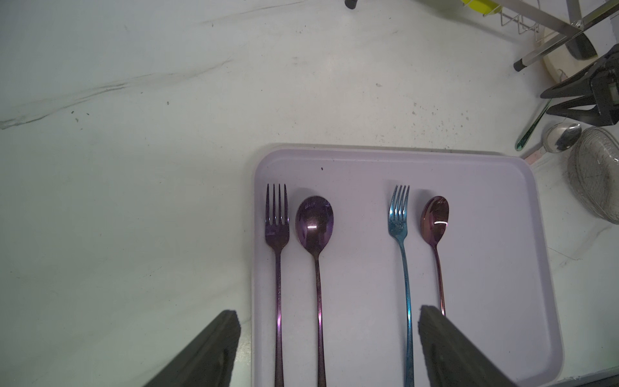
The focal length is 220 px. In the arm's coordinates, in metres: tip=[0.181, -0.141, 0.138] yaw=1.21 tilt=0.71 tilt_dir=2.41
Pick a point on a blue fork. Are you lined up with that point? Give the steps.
Blue fork: pixel (396, 222)
Spot straight below the gripper: (276, 272)
Gap right in the image ~ 0.136 m
Gap up in the image ~ 0.046 m
Image right, in the arm's axes = (cos(yaw), sin(yaw)) = (cos(1.21), sin(1.21)) = (0.353, 0.936)
Image up, in the arm's axes = (-sin(yaw), cos(yaw)) = (-0.936, 0.353)
Move = gap right * image right + gap up * image up = 0.136 * (0.353, 0.936) + 0.046 * (-0.936, 0.353) = (0.005, 0.144) m
Target = tip + move = (0.181, -0.141) + (0.005, 0.144) = (0.186, 0.003) m
Distance to move = sqrt(0.005**2 + 0.144**2) = 0.144 m
Lined up (within 0.02 m)? 0.144 >= 0.02, so no
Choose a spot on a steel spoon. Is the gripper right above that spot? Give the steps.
Steel spoon: pixel (314, 213)
Spot straight below the gripper: (276, 272)
Gap right in the image ~ 0.034 m
Gap up in the image ~ 0.052 m
Image right, in the arm's axes = (cos(yaw), sin(yaw)) = (cos(1.21), sin(1.21)) = (0.353, 0.936)
Image up, in the arm's axes = (-sin(yaw), cos(yaw)) = (-0.936, 0.353)
Move = gap right * image right + gap up * image up = 0.034 * (0.353, 0.936) + 0.052 * (-0.936, 0.353) = (-0.037, 0.050) m
Target = tip + move = (0.181, -0.141) + (-0.037, 0.050) = (0.144, -0.091) m
Distance to move = sqrt((-0.037)**2 + 0.050**2) = 0.062 m
Lined up (within 0.02 m)? 0.062 >= 0.02, so no
